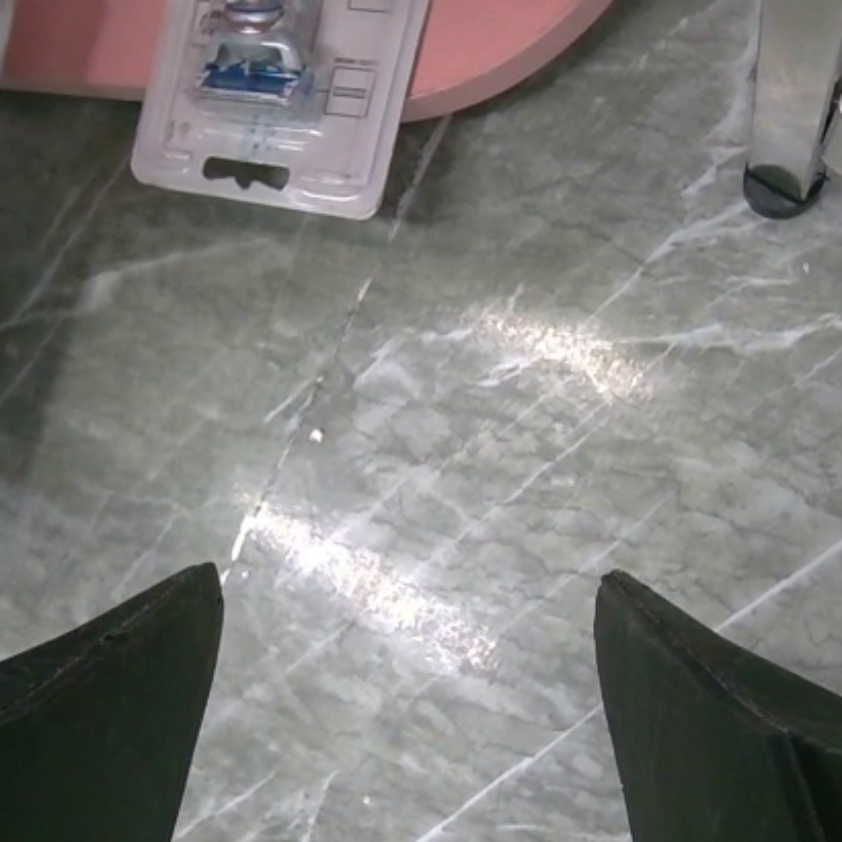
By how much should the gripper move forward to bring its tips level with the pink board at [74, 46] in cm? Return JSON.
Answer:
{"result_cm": 25.0}
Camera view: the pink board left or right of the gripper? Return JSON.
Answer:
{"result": "left"}
